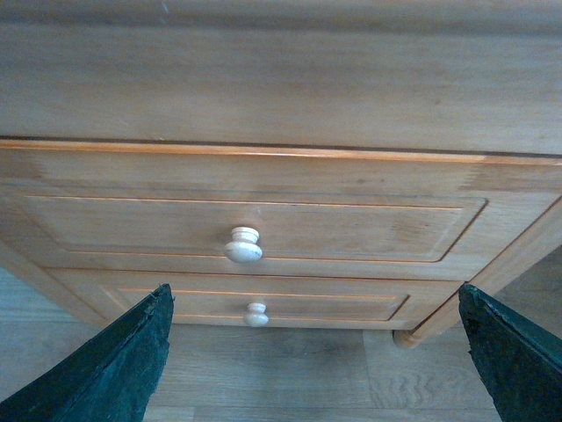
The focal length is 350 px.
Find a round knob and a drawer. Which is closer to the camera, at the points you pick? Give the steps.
Round knob: at (242, 250), depth ≈ 21.7 cm
Drawer: at (207, 298), depth ≈ 34.6 cm
Compare the depths: 21.7 < 34.6
Closer: round knob
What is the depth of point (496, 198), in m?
0.20
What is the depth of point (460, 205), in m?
0.21
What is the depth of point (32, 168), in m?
0.19
